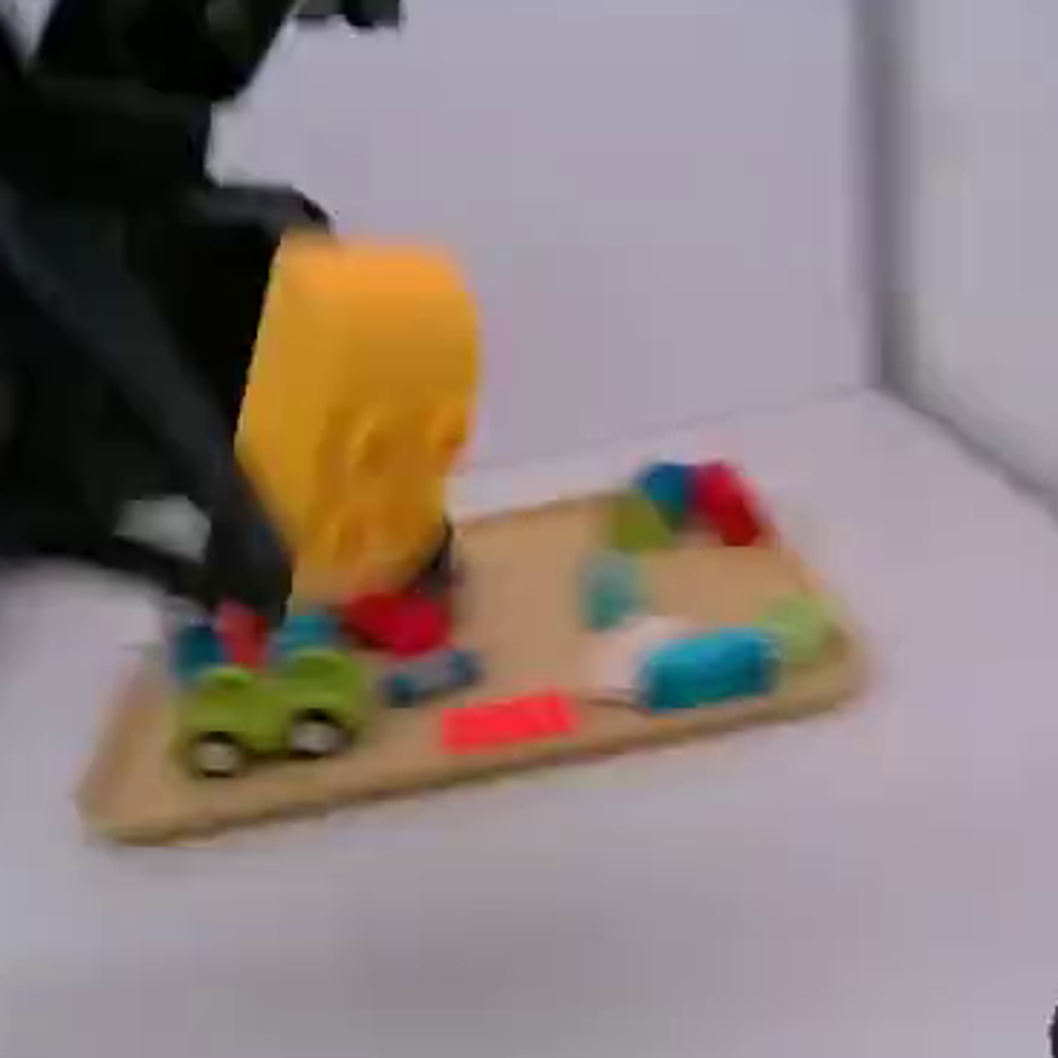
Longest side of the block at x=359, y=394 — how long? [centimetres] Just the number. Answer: 5.8
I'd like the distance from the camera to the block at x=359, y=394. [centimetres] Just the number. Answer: 17.2
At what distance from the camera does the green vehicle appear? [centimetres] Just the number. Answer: 54.5
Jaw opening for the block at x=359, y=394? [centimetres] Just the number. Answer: 3.6
